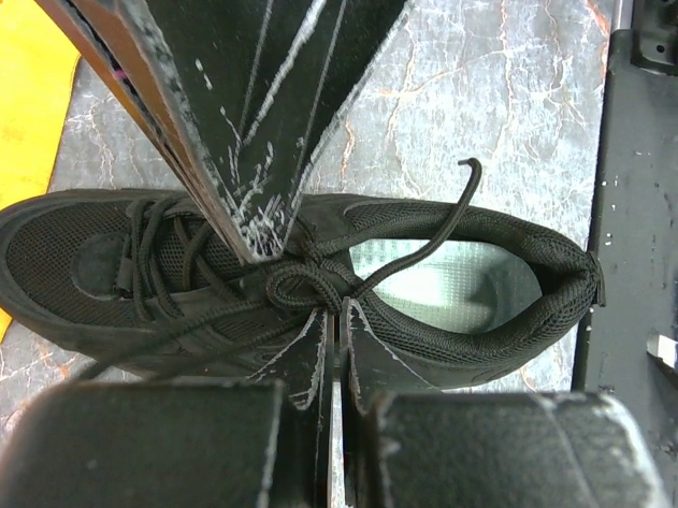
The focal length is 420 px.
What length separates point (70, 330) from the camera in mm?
188

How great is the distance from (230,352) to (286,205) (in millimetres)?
91

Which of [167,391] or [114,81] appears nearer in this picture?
[167,391]

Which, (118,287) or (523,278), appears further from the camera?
(523,278)

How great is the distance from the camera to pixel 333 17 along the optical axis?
3.67 inches

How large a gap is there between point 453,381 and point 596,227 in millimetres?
171

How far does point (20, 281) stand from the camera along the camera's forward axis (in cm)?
18.6

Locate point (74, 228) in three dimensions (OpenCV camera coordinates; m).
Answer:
(-0.115, -0.011, 0.183)

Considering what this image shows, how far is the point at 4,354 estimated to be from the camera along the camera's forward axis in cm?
23.6

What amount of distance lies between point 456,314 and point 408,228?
2.27 inches

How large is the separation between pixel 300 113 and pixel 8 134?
0.754 feet

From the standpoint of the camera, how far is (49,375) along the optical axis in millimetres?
236

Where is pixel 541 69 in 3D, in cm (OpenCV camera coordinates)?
(14.0, -12.8, 28.9)

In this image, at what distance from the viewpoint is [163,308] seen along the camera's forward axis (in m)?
0.17

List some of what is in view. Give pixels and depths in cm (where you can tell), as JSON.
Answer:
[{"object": "lace knot", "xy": [300, 286]}, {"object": "shoe", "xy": [102, 267], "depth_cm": 17.5}]

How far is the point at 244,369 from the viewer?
190 millimetres

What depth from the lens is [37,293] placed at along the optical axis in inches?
7.32
